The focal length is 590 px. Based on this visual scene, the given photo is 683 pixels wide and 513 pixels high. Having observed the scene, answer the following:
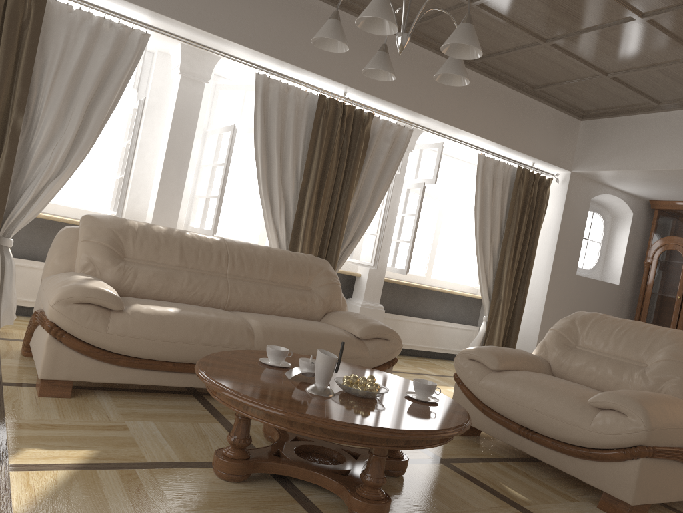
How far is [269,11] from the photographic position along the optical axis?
4413 millimetres

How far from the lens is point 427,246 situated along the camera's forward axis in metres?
6.79

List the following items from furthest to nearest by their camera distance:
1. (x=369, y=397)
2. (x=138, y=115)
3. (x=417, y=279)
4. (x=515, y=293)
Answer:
(x=417, y=279) → (x=515, y=293) → (x=138, y=115) → (x=369, y=397)

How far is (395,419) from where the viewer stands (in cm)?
212

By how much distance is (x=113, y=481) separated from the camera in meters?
2.07

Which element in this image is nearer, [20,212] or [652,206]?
[20,212]

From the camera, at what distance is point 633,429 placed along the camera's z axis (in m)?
2.69

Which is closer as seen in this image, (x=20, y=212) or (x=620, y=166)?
(x=20, y=212)

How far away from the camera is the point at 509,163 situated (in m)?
6.54

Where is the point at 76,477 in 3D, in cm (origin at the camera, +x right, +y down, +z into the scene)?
(-92, 76, 204)

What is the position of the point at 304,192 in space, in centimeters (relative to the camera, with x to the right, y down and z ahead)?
(-30, -52, 485)

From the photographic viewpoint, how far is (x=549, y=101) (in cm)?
595

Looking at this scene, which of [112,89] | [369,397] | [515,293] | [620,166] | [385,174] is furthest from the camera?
[515,293]

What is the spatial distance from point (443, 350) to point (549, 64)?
3.22 meters

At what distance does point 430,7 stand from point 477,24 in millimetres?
418

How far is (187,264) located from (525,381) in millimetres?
2128

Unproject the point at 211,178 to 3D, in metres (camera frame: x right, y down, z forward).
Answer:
(-1.09, -0.66, 4.99)

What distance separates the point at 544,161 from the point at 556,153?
0.65ft

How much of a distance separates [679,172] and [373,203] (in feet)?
9.34

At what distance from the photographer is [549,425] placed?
10.0 ft

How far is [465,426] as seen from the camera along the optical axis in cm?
227

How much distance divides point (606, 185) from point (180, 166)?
15.3 feet

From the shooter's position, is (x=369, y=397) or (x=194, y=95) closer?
(x=369, y=397)
